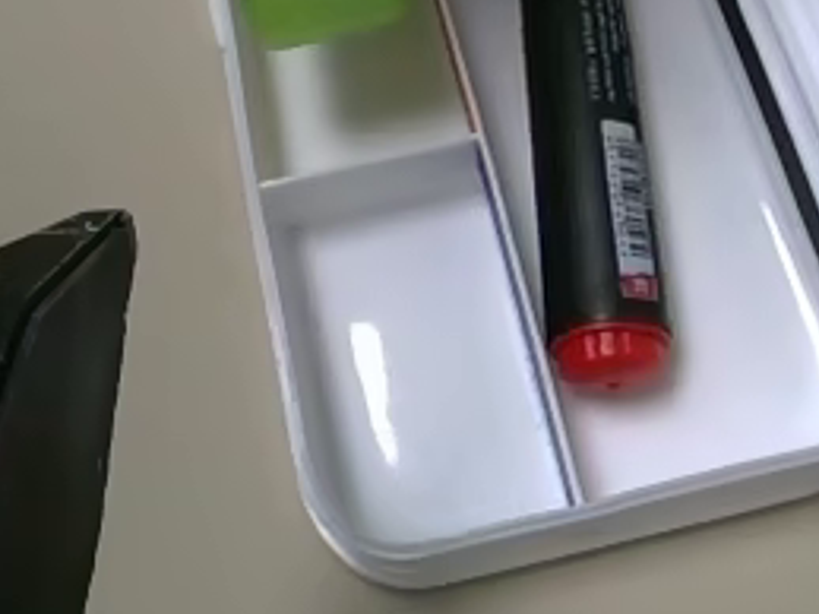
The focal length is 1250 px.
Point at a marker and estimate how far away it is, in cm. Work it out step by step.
Location: (596, 207)
Endpoints: (530, 70), (631, 57)
Span in the image = sqrt((631 - 530)^2 + (70 - 57)^2) = 102 px
Real span ≈ 1.6 cm
Distance = focal length * real span / span in the image = 1250 * 1.6 / 102 = 19.6 cm
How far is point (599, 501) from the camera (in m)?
0.174
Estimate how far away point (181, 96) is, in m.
0.222
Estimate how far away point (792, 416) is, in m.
0.181
